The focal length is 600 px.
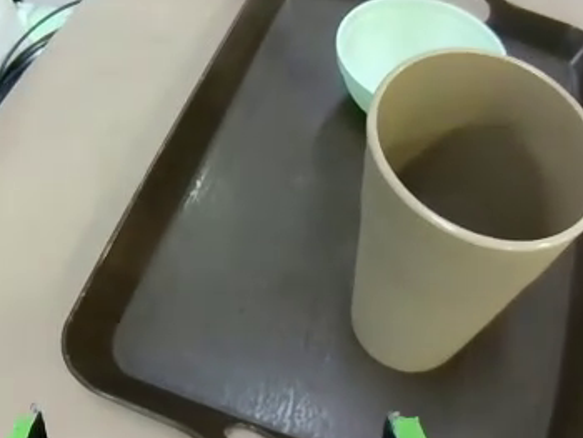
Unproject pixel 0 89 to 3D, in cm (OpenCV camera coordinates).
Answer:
(-30.4, -14.3, 58.1)

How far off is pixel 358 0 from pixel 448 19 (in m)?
0.113

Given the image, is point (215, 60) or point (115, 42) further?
point (115, 42)

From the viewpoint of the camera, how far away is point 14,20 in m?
0.609

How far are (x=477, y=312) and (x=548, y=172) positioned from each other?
0.211 ft

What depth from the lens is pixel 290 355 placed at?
1.063 ft

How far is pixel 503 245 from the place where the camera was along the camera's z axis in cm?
17.7

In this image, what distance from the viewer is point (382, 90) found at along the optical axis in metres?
0.209

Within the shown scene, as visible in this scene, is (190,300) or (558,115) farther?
(190,300)

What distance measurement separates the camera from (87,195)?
0.384m

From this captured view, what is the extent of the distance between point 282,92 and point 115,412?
247mm

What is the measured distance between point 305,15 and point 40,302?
0.304 metres

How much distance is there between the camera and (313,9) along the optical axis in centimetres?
48.3

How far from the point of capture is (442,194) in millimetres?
296

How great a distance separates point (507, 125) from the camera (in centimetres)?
24.1

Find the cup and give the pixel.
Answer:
(475, 227)

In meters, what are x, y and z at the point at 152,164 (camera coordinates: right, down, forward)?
(-0.084, -0.034, 0.362)

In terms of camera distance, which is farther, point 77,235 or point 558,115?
point 77,235
